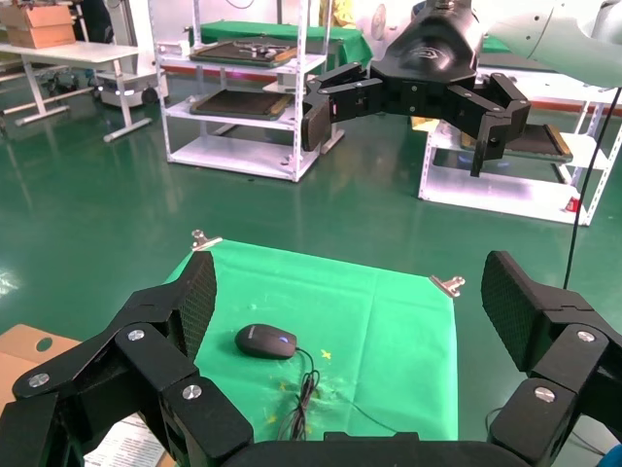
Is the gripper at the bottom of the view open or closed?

Open

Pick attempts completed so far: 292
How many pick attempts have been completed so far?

292 pick attempts

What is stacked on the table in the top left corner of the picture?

Cardboard boxes

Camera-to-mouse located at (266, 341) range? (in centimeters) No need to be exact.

67 centimeters.

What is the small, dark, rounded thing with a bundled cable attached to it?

A computer mouse

